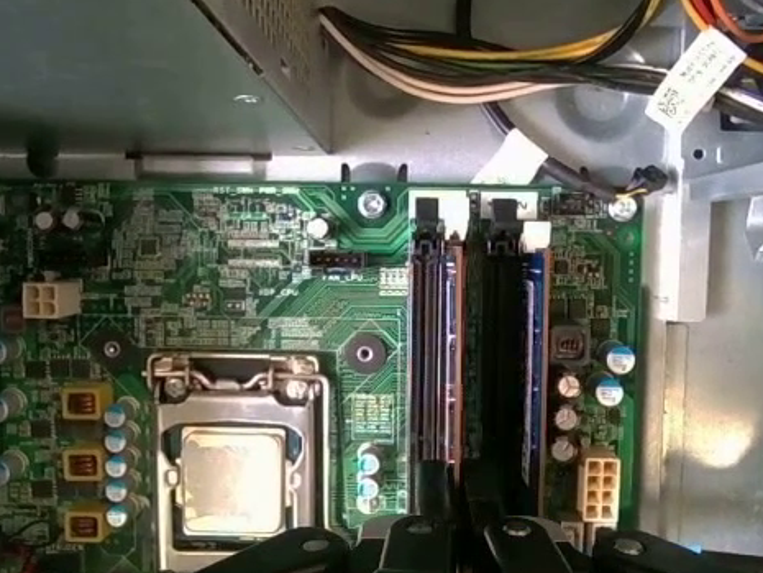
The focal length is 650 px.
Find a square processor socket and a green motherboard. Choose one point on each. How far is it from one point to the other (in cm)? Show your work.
Square processor socket: pixel (230, 467), depth ≈ 18.9 cm
Green motherboard: pixel (146, 376), depth ≈ 18.8 cm
Gap across the image ≈ 3.6 cm
Depth gap = 18.9 - 18.8 = 0.1 cm
Straight-line distance = √(gap across the image² + depth gap²) = √(3.6² + 0.1²) = 3.6 cm
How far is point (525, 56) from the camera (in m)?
0.19
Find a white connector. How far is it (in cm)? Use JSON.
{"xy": [45, 299], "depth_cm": 17.8}
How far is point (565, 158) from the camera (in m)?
0.20
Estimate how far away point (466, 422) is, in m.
0.18
